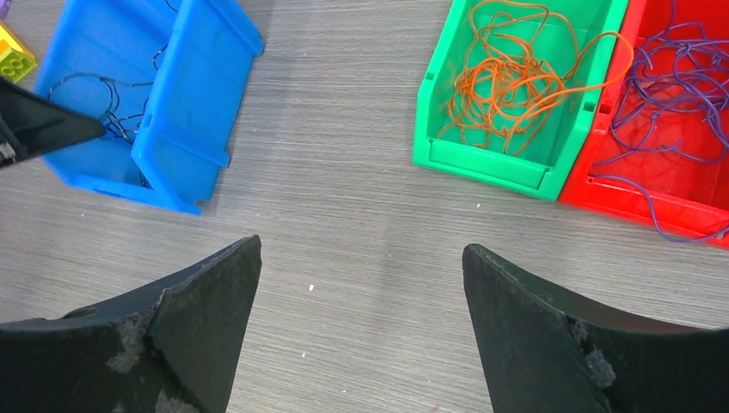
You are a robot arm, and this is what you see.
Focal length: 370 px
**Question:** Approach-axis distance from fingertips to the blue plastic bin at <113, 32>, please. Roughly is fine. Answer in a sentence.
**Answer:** Measured along the approach axis, the fingertips are short of the blue plastic bin at <113, 32> by 12 inches.

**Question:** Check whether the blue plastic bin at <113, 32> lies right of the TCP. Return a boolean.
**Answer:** false

